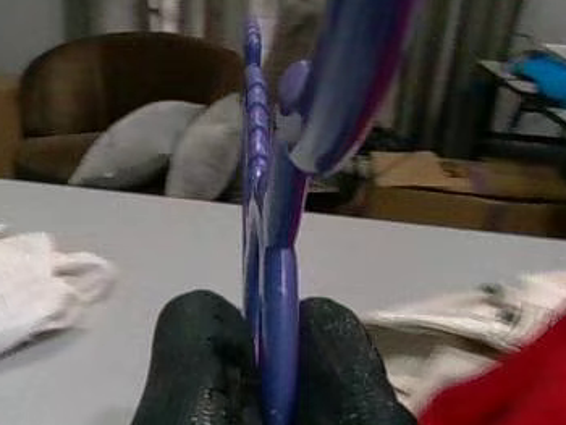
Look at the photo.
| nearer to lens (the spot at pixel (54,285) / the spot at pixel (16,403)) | The spot at pixel (16,403) |
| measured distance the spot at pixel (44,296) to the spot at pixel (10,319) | 3 cm |
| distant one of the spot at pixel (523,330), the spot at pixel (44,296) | The spot at pixel (44,296) |
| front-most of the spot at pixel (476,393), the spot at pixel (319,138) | The spot at pixel (319,138) |
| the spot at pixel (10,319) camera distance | 40 cm |
